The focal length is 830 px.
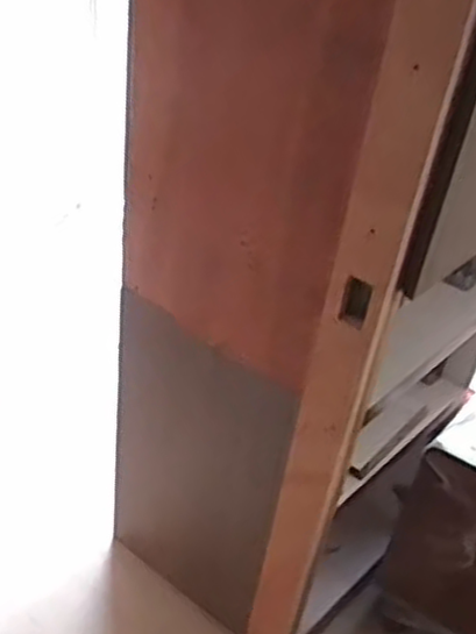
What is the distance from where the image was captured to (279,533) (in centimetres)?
151.9

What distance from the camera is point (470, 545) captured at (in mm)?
1555

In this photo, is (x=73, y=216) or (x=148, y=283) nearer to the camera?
(x=148, y=283)

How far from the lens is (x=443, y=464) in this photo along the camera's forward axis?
1.550m

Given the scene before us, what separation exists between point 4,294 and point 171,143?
1.160 m

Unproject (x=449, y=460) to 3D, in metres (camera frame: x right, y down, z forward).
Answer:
(0.378, 0.264, 1.547)

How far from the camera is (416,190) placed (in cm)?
104.3

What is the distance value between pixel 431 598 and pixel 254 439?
20.85 inches

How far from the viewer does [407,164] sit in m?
1.031

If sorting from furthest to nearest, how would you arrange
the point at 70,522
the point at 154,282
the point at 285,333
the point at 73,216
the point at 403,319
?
the point at 73,216 > the point at 70,522 > the point at 403,319 > the point at 154,282 > the point at 285,333

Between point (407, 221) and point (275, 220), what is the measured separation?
0.211 meters

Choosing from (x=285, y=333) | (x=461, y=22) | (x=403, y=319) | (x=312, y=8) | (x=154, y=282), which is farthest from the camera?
(x=403, y=319)

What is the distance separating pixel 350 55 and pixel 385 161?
124 mm

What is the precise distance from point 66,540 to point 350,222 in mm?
1136

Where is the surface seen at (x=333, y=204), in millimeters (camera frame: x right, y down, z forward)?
(118, -139, 1128)

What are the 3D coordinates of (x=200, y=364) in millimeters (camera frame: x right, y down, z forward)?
(-68, 87, 1473)

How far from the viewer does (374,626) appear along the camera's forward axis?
1774 mm

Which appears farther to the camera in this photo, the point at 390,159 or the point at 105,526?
the point at 105,526

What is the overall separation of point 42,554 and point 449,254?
108.8 centimetres

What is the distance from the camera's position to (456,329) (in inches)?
65.26

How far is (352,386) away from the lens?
1.220 meters

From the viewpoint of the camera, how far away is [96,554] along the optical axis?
6.246 feet

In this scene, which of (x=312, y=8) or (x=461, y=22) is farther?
(x=312, y=8)
